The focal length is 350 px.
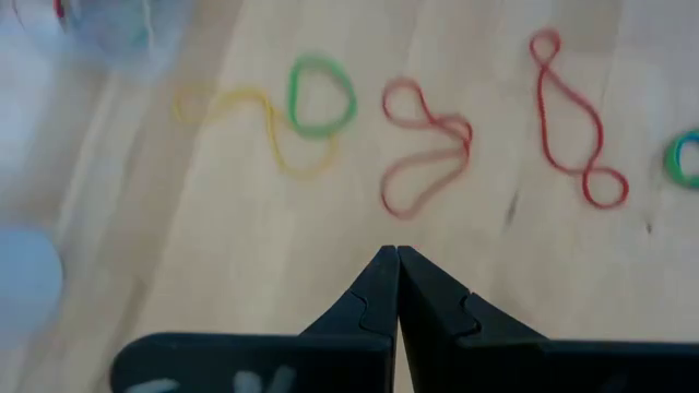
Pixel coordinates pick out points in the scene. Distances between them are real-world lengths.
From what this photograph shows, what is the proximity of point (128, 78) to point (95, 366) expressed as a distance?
223 millimetres

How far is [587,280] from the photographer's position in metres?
0.23

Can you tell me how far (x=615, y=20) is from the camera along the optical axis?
0.831 feet

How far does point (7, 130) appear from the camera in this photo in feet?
0.95

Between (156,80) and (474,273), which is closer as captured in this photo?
(474,273)

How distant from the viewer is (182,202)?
267mm

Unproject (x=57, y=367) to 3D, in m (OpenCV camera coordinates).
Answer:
(-0.218, 0.123, 0.259)

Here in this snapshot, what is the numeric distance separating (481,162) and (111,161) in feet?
0.93

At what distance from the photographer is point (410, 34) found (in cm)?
26.7

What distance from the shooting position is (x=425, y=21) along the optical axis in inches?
10.53

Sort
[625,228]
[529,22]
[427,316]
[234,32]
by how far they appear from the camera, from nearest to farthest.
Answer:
1. [427,316]
2. [625,228]
3. [529,22]
4. [234,32]

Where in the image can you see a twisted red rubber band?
(424,158)

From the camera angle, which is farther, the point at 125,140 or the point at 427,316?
the point at 125,140

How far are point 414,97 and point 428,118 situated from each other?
19 mm

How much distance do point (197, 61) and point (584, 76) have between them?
29.3 centimetres

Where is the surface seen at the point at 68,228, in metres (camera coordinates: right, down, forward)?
(-0.222, 0.022, 0.273)

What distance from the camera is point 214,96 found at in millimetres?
276

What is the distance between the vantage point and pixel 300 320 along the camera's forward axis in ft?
0.81
